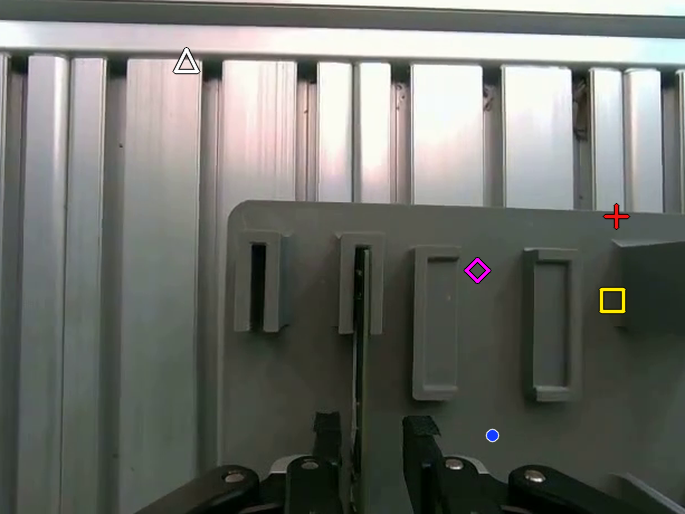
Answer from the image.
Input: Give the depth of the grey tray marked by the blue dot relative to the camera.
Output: About 176 millimeters from the camera.
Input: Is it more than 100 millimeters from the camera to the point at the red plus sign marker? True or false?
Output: true
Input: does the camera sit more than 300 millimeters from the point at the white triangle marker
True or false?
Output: false
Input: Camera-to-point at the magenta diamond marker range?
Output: The point at the magenta diamond marker sits about 177 millimeters away.
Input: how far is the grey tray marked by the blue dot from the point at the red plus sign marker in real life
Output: Around 104 millimeters.
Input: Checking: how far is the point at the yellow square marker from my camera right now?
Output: It's about 180 millimeters away.
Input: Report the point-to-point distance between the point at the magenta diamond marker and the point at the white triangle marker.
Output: roughly 149 millimeters
